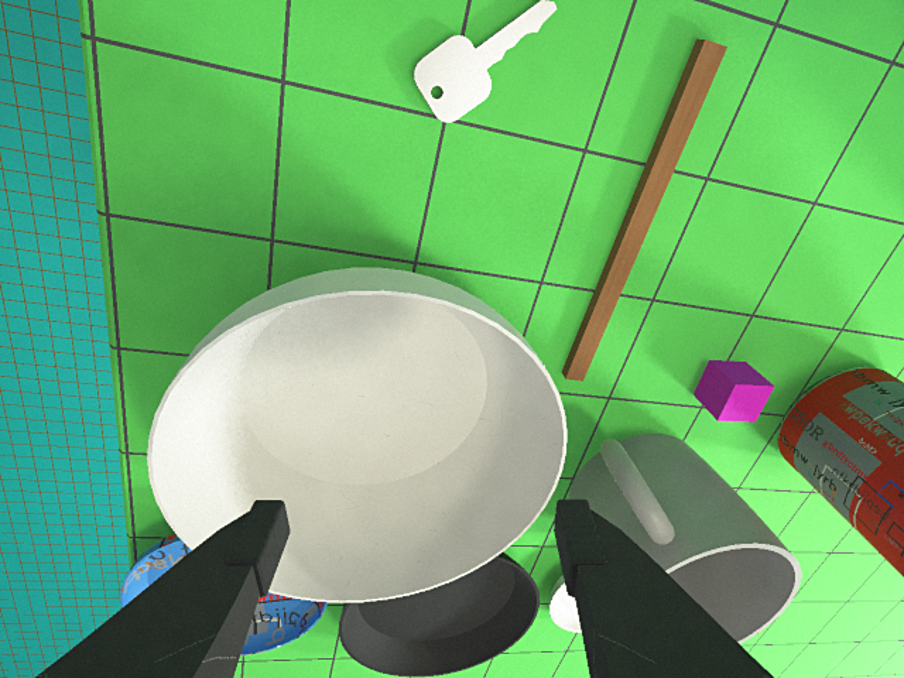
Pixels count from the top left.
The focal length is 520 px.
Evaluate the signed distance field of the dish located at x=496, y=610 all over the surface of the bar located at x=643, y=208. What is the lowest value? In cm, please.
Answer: Around 10.0 cm
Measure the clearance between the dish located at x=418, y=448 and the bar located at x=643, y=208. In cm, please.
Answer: Around 2.5 cm
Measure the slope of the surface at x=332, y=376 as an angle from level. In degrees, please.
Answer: Around 0 degrees
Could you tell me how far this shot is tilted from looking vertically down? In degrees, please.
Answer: Around 32 degrees
